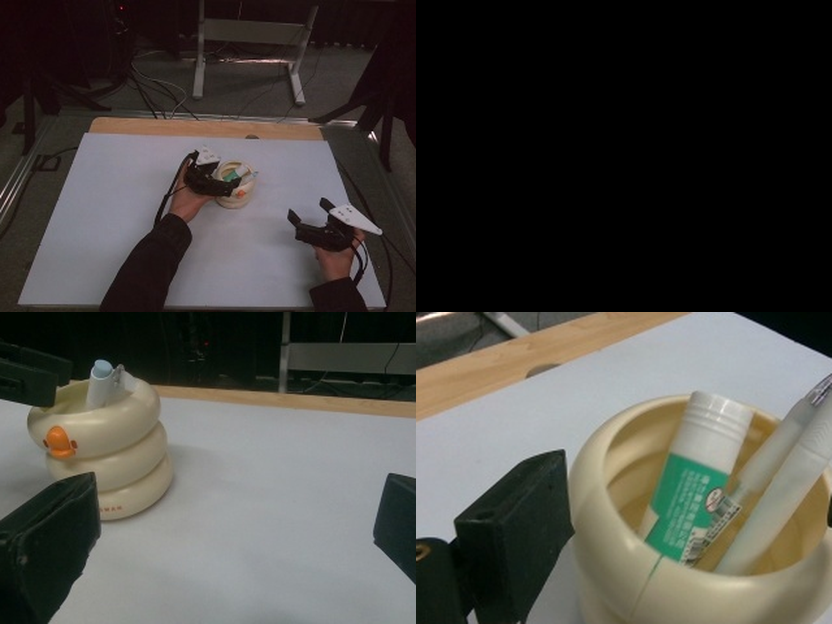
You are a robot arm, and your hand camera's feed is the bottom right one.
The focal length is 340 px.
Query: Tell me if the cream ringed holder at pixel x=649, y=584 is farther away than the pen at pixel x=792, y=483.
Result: No.
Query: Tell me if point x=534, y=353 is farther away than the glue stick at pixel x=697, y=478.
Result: Yes.
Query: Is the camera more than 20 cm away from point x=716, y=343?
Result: Yes.
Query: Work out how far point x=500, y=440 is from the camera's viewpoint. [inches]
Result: Around 10.2 in.
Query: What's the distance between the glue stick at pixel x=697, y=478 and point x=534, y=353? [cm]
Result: Around 30.8 cm.
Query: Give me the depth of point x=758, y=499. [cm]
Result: Around 12.9 cm.
